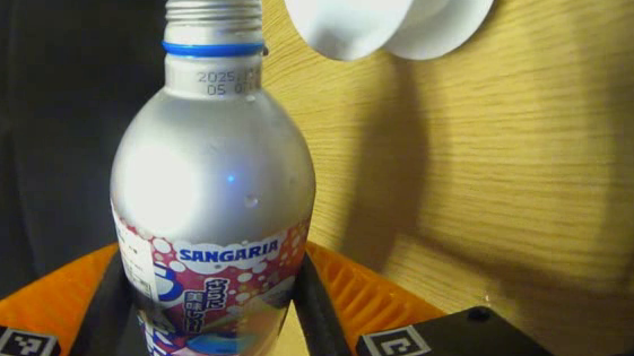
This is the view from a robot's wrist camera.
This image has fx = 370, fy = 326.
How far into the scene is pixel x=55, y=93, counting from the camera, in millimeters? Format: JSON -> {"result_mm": 405}
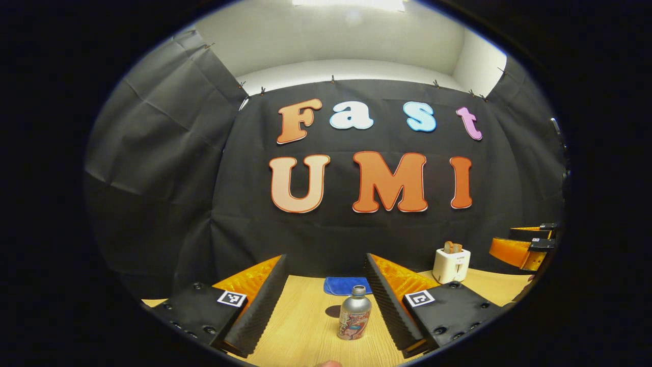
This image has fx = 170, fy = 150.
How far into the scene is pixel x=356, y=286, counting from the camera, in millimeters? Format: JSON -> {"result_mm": 269}
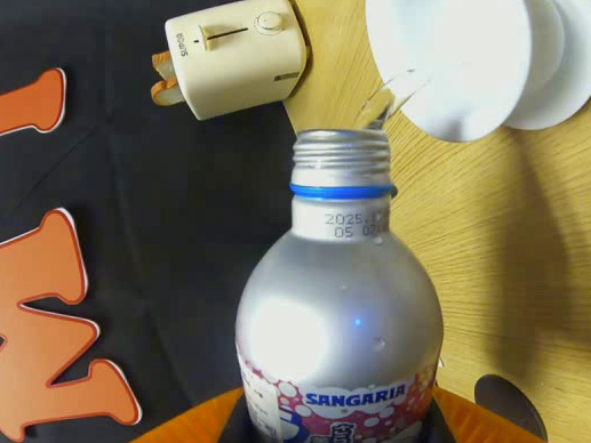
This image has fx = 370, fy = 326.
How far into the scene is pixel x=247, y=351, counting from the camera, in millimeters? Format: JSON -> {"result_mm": 93}
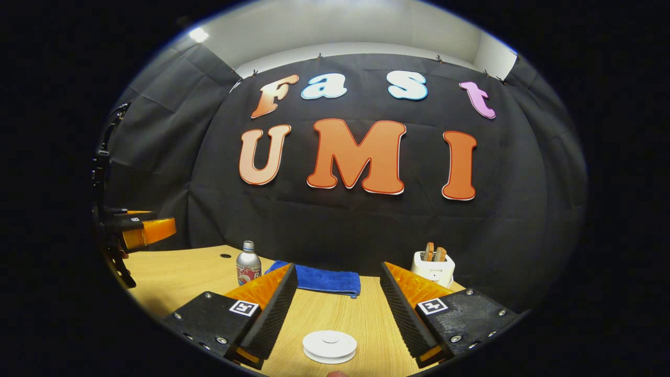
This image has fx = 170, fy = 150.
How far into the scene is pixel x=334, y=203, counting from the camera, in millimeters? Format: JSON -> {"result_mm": 629}
